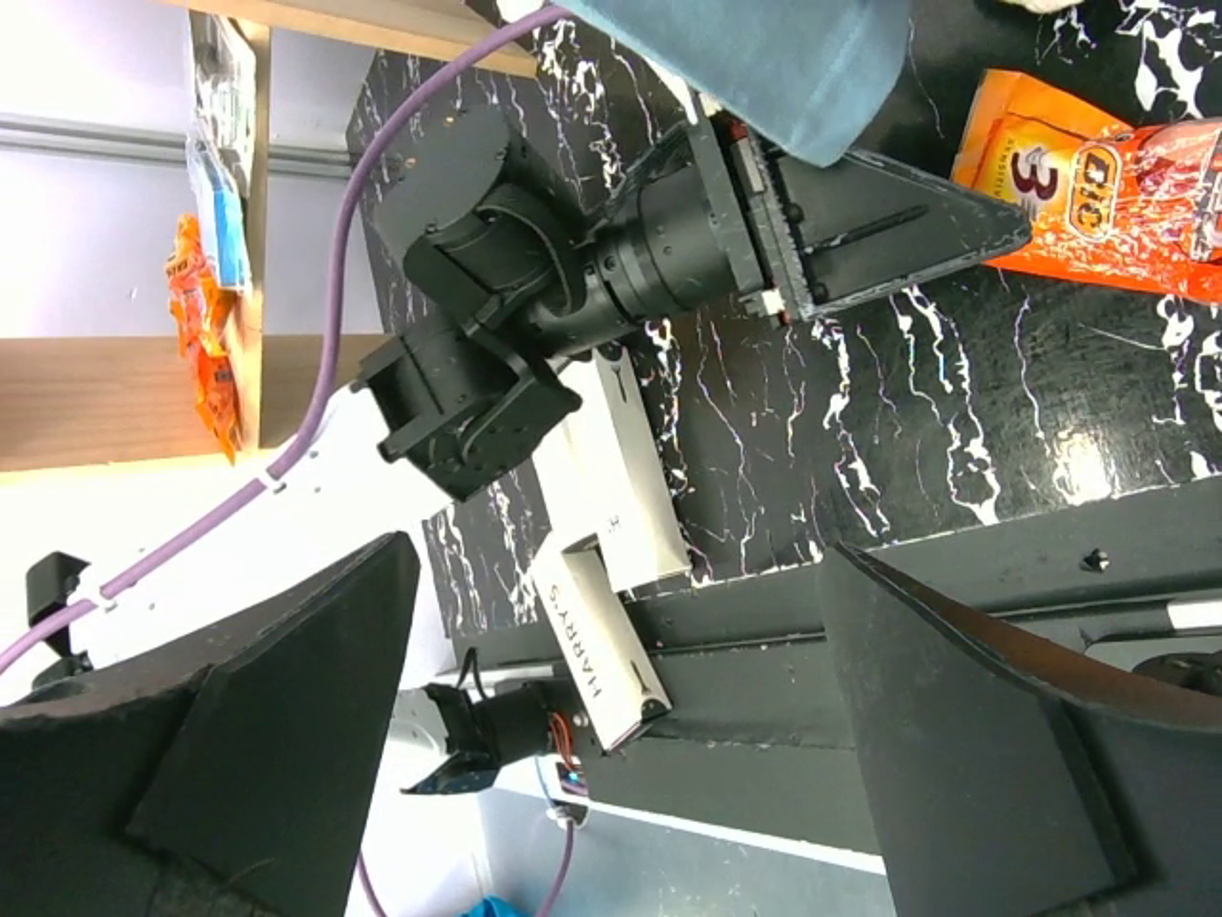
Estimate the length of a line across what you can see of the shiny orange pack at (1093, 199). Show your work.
Physical size: about 5.6 cm
Edge pixels: (1079, 279), (1109, 116)
Size in the image = sqrt((1109 - 1079)^2 + (279 - 116)^2) = 166 px
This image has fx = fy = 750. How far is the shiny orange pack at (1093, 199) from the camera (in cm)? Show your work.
Distance = focal length * physical size / size in the image = 750 * 5.6 / 166 = 25.3 cm
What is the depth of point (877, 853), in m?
0.404
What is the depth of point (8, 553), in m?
0.771
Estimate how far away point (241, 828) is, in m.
0.085
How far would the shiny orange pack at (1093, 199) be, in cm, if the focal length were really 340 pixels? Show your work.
Distance = focal length * physical size / size in the image = 340 * 5.6 / 166 = 11.5 cm
